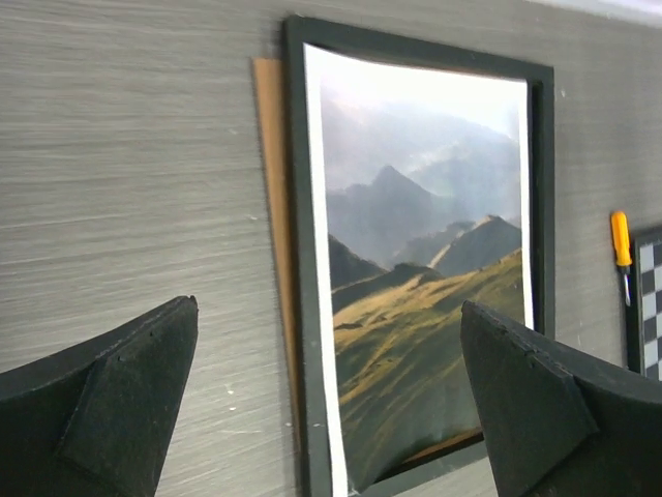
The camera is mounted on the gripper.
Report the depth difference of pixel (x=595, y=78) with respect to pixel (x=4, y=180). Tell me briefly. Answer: 11.6 inches.
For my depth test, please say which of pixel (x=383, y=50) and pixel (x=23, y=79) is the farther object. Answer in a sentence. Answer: The farther one is pixel (x=383, y=50).
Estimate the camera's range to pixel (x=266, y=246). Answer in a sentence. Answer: The depth is 15.2 inches.
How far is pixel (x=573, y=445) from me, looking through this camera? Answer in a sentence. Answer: The camera is 3.1 inches from pixel (x=573, y=445).
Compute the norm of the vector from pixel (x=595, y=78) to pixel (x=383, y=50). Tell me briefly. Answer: Close to 13.9 inches.
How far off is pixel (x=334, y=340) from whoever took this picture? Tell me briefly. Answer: Close to 15.8 inches.
